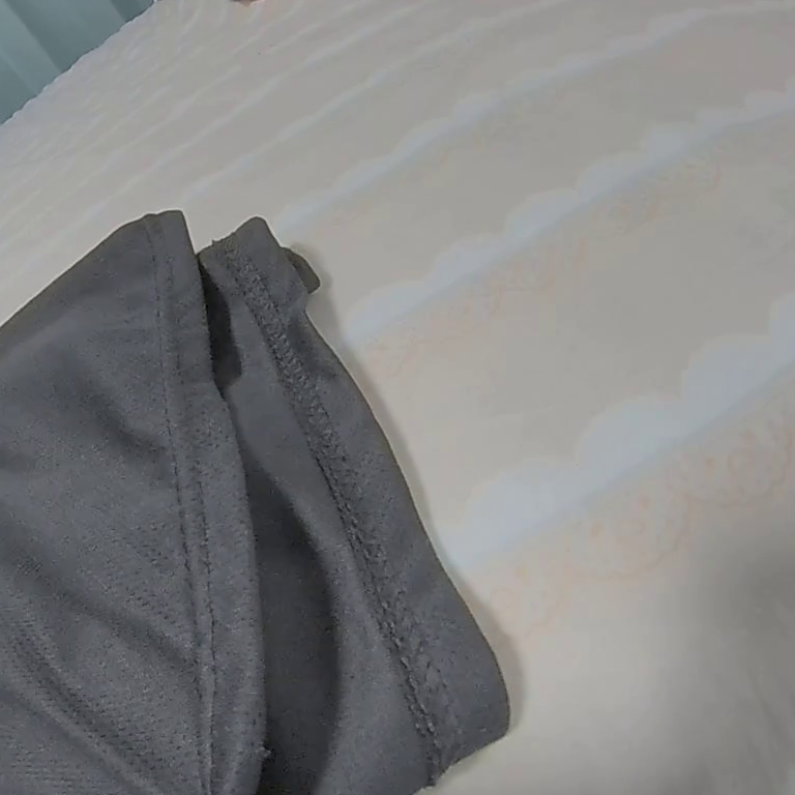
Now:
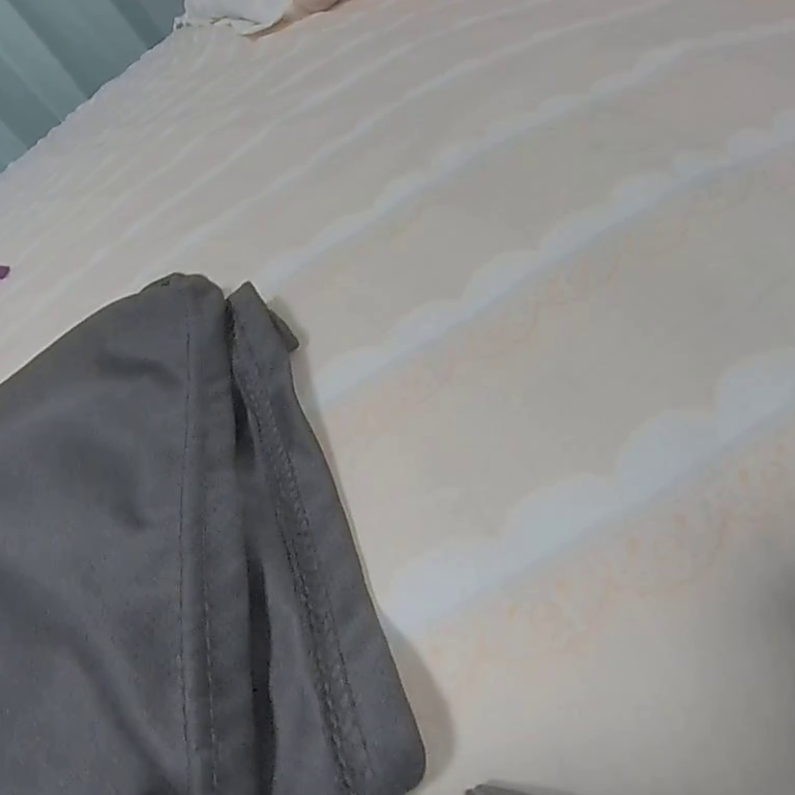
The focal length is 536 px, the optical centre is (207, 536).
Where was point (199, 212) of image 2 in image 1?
[203, 162]
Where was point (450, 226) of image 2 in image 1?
[480, 166]
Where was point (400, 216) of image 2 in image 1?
[425, 158]
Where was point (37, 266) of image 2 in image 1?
[24, 226]
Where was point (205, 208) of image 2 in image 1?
[210, 158]
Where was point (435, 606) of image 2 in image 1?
[513, 526]
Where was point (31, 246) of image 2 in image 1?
[16, 209]
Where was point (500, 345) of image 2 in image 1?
[547, 274]
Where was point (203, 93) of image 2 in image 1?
[195, 55]
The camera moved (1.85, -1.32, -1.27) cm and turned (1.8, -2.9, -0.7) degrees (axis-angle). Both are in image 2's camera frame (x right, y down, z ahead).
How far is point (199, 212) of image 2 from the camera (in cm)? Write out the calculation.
Match in image 1: (203, 162)
Lens distortion: too large to triangulate
Estimated depth ≈ 27.8 cm
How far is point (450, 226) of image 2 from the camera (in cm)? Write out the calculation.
Match in image 1: (480, 166)
Lens distortion: too large to triangulate
Estimated depth ≈ 16.2 cm
